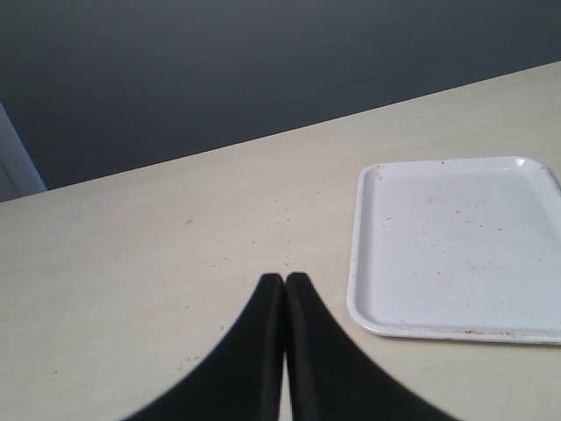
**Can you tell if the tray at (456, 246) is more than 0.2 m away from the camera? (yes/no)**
yes

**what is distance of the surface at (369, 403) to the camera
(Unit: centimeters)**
6.2

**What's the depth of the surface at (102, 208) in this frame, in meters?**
0.590

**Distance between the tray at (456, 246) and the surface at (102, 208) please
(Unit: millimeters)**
446

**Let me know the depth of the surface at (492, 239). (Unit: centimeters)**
40.7

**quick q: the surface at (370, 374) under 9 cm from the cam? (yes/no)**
yes

